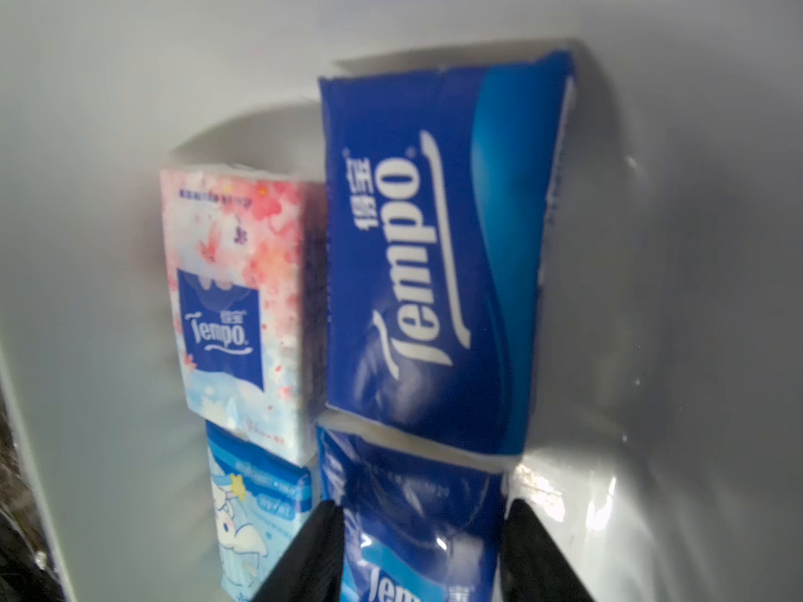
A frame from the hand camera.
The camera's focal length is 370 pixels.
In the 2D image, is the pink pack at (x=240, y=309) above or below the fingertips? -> Above.
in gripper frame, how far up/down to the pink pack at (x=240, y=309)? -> Up by 45 mm.
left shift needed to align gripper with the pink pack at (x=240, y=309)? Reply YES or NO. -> YES
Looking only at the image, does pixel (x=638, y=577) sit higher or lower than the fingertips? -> Lower.
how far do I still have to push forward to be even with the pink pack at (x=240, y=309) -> About 22 mm.
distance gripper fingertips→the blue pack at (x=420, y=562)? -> roughly 10 mm
